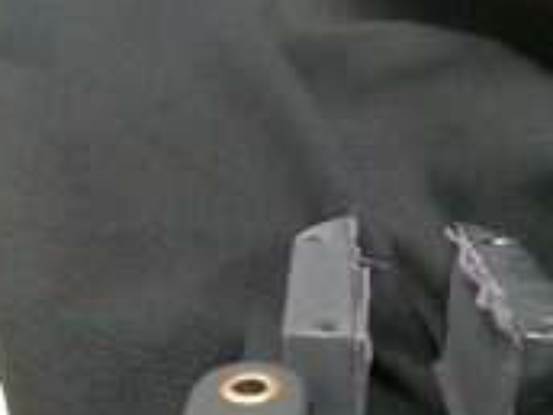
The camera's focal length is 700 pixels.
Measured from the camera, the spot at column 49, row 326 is 3.9 in away.
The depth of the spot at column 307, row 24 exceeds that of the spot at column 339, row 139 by 0.9 in.
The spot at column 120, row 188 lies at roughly 4.7 in from the camera.
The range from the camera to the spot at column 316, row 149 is 5.0 in.
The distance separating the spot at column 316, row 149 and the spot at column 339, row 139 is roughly 0.3 in.
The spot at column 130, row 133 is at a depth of 5.2 in.
